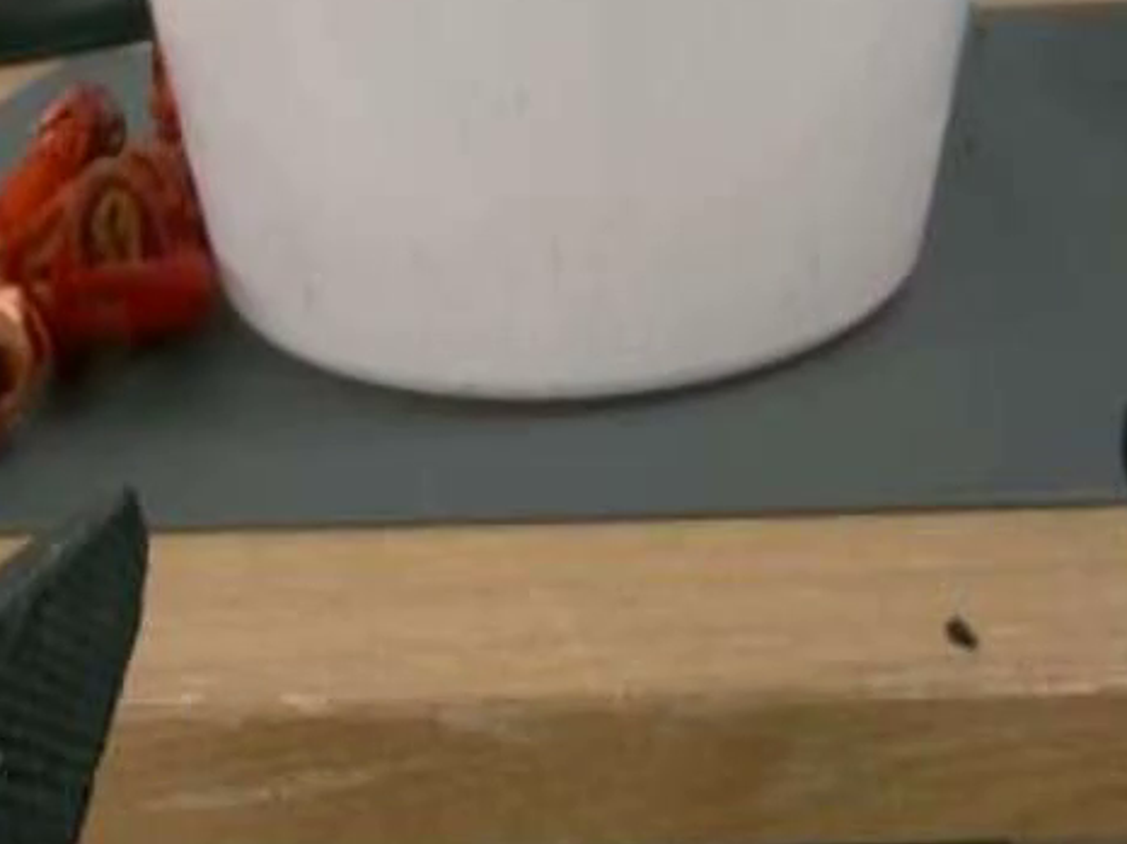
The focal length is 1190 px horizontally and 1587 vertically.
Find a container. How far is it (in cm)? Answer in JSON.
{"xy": [567, 64], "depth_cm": 21.2}
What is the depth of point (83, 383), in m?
0.267
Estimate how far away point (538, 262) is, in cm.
22.9
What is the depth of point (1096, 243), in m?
0.311
